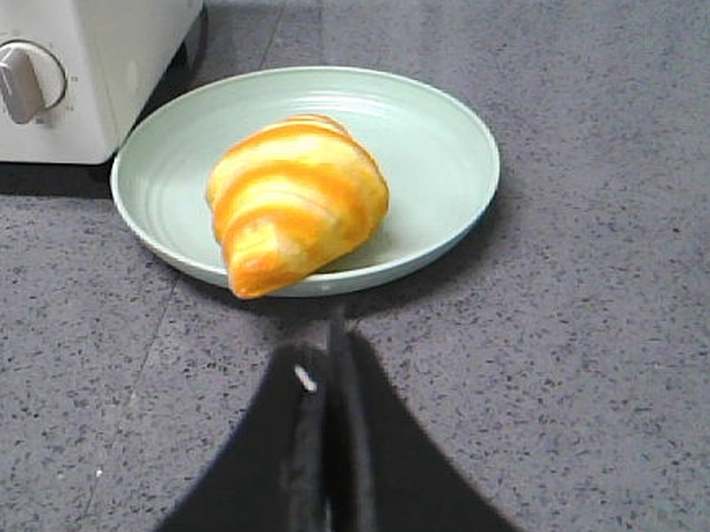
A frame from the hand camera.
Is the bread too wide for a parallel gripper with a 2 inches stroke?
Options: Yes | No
Yes
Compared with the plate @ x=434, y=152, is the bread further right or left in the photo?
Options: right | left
left
